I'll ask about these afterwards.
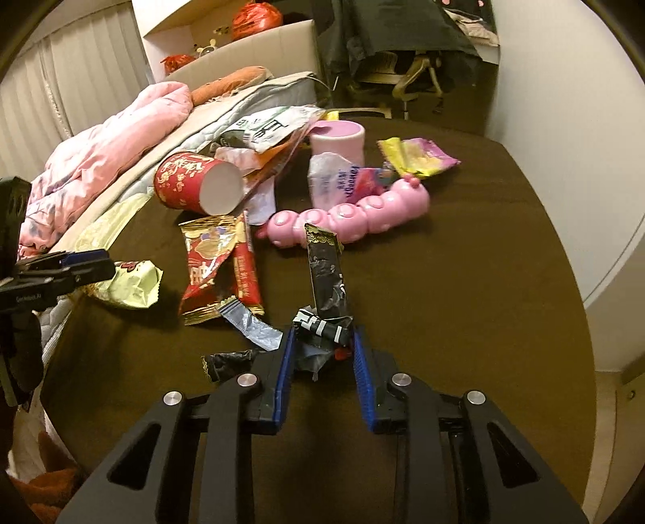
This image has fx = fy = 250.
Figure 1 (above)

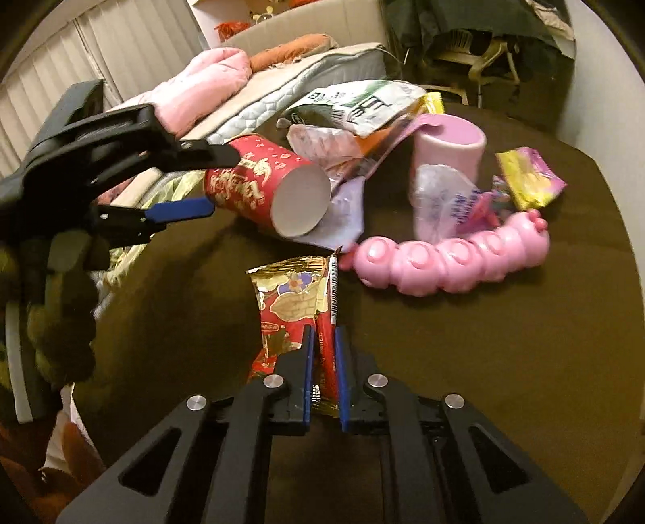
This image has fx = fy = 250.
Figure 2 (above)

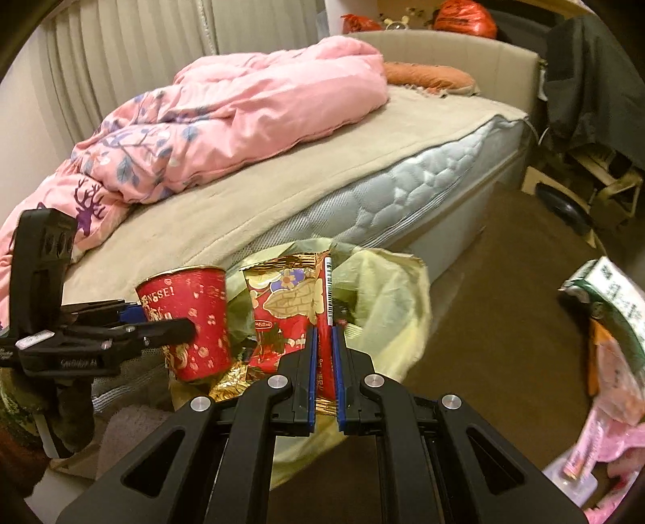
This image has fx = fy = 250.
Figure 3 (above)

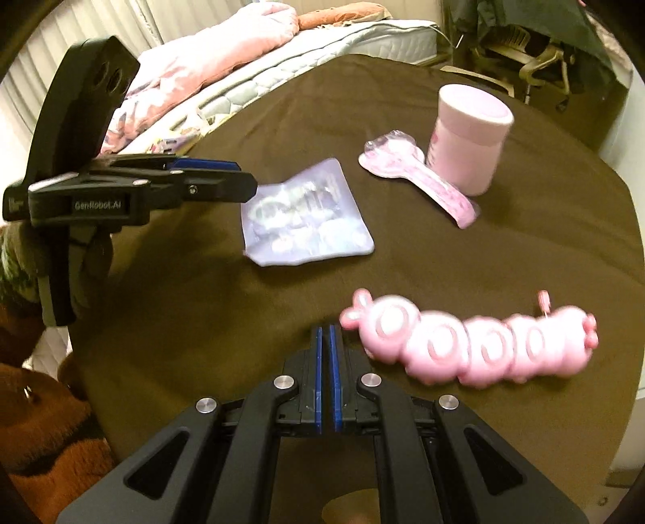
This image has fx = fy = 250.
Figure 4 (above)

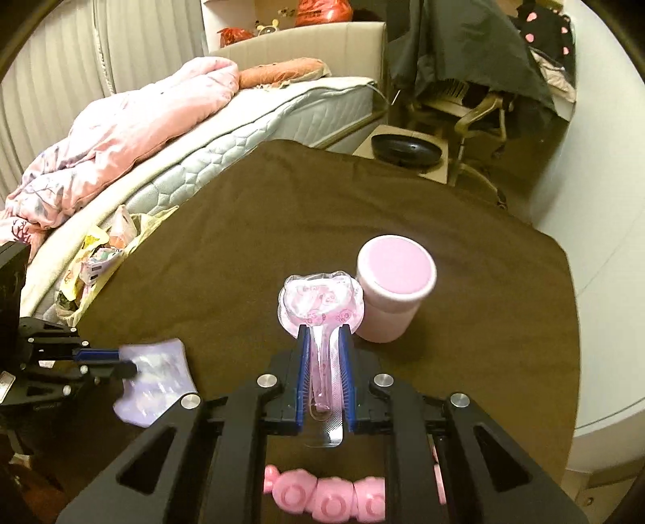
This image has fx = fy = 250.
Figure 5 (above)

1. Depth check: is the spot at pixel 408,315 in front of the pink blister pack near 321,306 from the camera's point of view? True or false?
false
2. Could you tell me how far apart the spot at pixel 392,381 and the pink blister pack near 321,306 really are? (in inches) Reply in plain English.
2.5 in or so.
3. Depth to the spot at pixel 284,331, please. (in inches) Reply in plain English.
7.4 in, roughly.
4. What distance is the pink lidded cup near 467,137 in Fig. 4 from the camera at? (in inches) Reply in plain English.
That's 4.4 in.
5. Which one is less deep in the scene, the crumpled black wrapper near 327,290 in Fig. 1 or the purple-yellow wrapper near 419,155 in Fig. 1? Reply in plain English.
The closer one is the crumpled black wrapper.
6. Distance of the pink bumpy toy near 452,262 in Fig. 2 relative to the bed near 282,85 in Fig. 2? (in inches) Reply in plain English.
My estimate is 25.6 in.
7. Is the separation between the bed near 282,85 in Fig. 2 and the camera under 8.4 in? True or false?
false
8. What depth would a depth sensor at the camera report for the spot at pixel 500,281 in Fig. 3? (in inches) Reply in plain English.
Estimated at 7.0 in.
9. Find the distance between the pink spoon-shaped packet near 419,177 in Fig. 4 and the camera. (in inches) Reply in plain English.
Somewhere near 6.3 in.
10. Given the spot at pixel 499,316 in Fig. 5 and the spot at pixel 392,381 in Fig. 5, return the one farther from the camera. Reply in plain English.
The spot at pixel 499,316 in Fig. 5 is deeper.
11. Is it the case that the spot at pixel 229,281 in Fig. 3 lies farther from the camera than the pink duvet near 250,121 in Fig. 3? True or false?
false
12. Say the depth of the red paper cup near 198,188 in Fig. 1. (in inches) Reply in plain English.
7.1 in from the camera.
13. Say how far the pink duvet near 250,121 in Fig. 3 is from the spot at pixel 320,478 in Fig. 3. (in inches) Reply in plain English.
That's roughly 17.2 in.
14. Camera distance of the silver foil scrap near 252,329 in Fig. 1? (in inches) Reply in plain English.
About 5.4 in from the camera.
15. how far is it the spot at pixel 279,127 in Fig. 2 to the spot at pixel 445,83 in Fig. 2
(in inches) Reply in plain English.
55.2 in or so.
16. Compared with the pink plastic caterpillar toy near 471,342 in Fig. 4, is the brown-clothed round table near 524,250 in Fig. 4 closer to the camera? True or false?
false
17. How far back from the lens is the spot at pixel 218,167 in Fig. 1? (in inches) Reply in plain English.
The camera is 7.3 in from the spot at pixel 218,167 in Fig. 1.
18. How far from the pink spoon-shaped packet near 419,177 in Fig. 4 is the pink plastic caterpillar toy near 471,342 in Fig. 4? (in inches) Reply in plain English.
~4.7 in
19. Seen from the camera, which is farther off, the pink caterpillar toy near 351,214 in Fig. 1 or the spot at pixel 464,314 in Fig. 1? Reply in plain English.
It's the pink caterpillar toy near 351,214 in Fig. 1.
